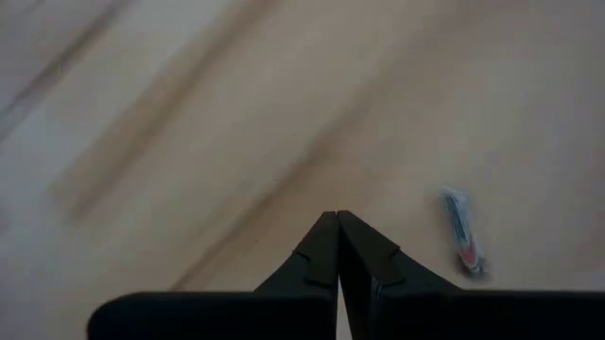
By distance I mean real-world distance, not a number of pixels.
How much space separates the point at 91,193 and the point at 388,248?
0.17 meters

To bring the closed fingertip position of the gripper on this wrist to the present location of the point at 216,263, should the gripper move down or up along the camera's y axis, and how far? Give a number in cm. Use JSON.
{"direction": "down", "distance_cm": 2.9}

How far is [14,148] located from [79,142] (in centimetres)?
4.2

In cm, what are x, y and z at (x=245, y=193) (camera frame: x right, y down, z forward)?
(-3.1, 1.1, 16.2)

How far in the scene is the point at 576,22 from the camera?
5.93 inches

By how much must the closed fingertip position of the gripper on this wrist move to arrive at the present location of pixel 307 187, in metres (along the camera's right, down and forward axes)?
(-0.009, -0.011, 0.049)

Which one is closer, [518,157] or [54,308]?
[518,157]

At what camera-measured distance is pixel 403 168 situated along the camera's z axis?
6.08 inches

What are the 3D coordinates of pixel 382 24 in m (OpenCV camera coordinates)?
(0.041, -0.079, 0.161)

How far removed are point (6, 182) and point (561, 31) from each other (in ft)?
1.03

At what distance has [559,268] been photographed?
143 millimetres

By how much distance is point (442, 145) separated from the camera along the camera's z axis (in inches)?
6.03

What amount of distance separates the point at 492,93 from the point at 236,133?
0.437 feet

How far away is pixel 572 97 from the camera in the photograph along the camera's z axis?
14.8cm

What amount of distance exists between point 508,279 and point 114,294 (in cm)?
20.3

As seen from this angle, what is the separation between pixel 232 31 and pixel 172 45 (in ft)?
0.12

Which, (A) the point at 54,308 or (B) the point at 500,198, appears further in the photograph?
(A) the point at 54,308

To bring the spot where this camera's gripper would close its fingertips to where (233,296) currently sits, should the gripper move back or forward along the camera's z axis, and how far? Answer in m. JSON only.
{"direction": "back", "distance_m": 0.075}

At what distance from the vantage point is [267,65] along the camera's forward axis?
166 millimetres

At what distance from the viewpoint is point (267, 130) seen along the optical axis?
0.16m

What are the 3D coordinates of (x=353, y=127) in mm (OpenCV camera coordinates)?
(25, -24, 159)

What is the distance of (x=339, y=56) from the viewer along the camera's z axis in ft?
0.53

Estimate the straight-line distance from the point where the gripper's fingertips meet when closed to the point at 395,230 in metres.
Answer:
0.06

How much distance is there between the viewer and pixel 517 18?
154mm

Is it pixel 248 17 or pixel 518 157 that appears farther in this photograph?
pixel 248 17
